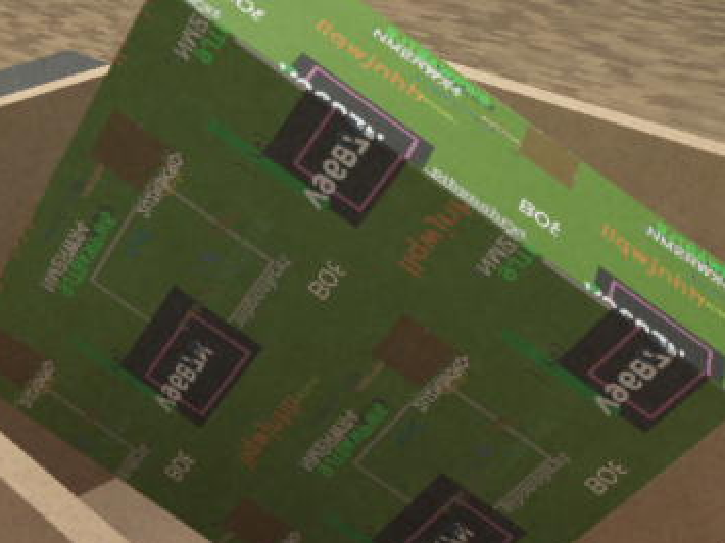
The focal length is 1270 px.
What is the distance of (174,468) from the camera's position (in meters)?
0.437

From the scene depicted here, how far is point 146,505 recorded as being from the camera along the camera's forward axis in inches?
25.54

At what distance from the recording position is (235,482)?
43.2cm

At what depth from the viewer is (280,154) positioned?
1.172 ft

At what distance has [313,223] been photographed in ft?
1.202

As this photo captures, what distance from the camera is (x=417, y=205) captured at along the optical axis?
35.3 cm

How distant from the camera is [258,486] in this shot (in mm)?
430

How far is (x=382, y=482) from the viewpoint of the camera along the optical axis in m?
0.413

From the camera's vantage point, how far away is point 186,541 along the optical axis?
622 millimetres
